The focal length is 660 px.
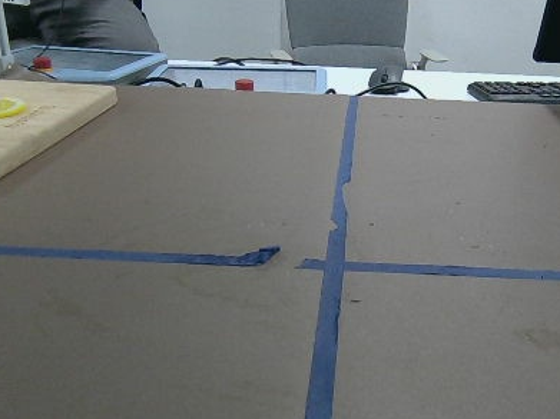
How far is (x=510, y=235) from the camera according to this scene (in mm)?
401

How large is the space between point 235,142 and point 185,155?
0.170ft

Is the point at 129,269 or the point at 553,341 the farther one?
the point at 129,269

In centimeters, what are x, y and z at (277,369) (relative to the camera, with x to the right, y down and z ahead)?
(-0.1, 6.8, 27.9)

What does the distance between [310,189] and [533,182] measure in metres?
0.171

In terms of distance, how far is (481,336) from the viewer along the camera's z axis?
0.981 ft

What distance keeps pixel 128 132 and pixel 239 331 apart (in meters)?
0.332

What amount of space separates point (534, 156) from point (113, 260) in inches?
14.10

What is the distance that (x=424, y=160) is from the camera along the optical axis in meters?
0.530

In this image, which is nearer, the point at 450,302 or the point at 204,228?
the point at 450,302

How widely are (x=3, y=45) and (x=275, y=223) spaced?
465 millimetres

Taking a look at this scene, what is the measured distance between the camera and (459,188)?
476mm

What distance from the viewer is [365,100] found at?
0.710 metres

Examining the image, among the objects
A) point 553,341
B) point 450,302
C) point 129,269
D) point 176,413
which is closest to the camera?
point 176,413

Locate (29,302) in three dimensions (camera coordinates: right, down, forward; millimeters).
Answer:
(-120, 45, 333)

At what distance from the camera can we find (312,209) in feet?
1.443

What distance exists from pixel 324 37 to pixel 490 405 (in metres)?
2.210

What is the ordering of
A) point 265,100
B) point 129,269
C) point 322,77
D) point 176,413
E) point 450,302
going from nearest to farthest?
point 176,413
point 450,302
point 129,269
point 265,100
point 322,77

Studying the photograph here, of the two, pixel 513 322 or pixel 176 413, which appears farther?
pixel 513 322

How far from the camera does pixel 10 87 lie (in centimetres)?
66.2

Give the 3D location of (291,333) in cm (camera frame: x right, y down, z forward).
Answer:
(0.5, 5.7, 30.4)

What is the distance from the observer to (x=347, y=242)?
0.394 m

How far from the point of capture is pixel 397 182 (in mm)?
485
